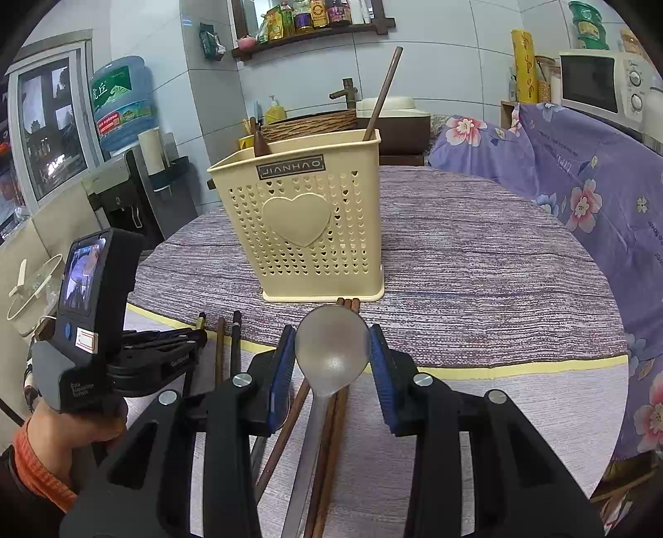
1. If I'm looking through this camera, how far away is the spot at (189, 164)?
Roughly 84.3cm from the viewpoint.
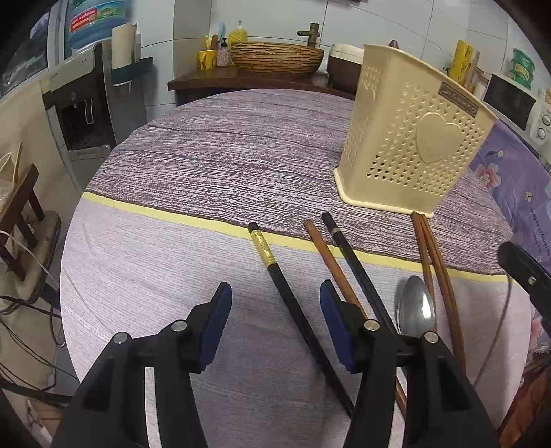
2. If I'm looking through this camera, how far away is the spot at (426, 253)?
Roughly 16.7cm from the viewpoint.
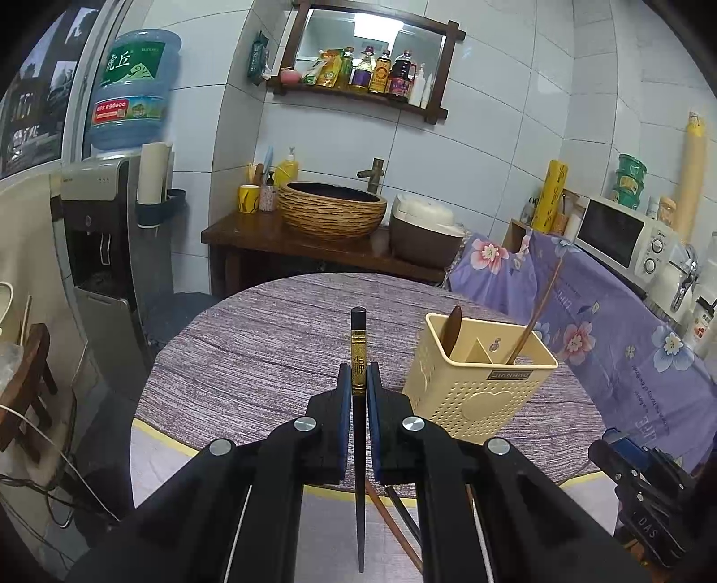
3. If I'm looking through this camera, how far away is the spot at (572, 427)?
Roughly 32.5cm from the viewpoint.
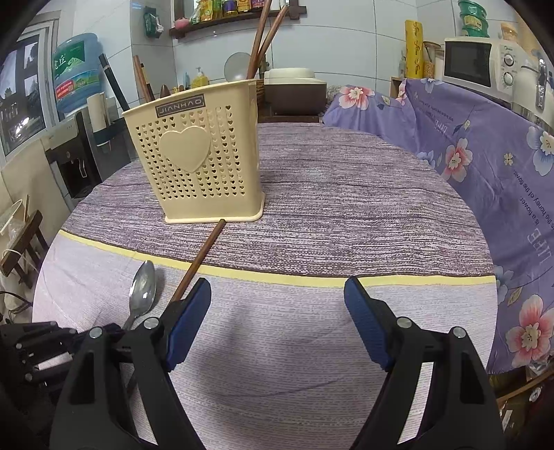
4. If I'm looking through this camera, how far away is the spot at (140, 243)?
Roughly 22.9cm from the viewpoint.
